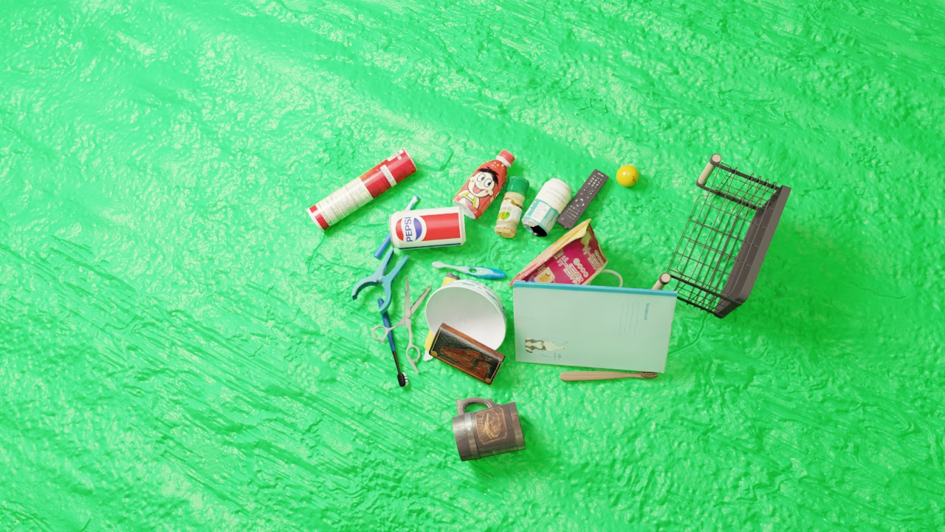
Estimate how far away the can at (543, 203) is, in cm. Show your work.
Edge pixels: (563, 182), (530, 232)
True size parallel to the image plane: about 10.9 cm
Size in pixels = sqrt((563 - 530)^2 + (232 - 182)^2) = 60 px
Focal length: about 680 px
Depth = focal length * true size / size in pixels = 680 * 10.9 / 60 = 123.5 cm
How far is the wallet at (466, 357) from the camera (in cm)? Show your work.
Edge pixels: (433, 337), (498, 371)
True size parallel to the image plane: about 12.4 cm
Size in pixels = sqrt((498 - 433)^2 + (371 - 337)^2) = 73 px
Depth = focal length * true size / size in pixels = 680 * 12.4 / 73 = 115.5 cm
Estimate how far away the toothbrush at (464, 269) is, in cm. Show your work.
Edge pixels: (432, 266), (505, 275)
True size parallel to the image plane: about 13.4 cm
Size in pixels = sqrt((505 - 432)^2 + (275 - 266)^2) = 74 px
Depth = focal length * true size / size in pixels = 680 * 13.4 / 74 = 123.1 cm
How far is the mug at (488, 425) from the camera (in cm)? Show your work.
Edge pixels: (453, 430), (522, 430)
True size parallel to the image plane: about 11.5 cm
Size in pixels = 522 - 453 = 69 px
Depth = focal length * true size / size in pixels = 680 * 11.5 / 69 = 113.3 cm
